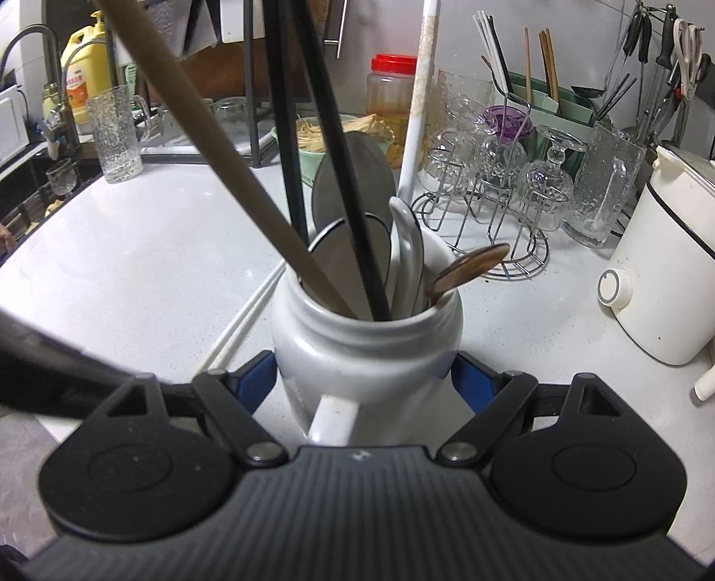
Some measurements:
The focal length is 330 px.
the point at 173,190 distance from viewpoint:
40.9 centimeters
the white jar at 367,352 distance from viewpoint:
9.7 centimeters
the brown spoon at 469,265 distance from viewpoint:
9.4 centimeters
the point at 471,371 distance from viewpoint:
10.7 centimeters
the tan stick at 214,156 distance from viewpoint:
5.6 centimeters
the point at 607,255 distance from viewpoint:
35.8 centimeters
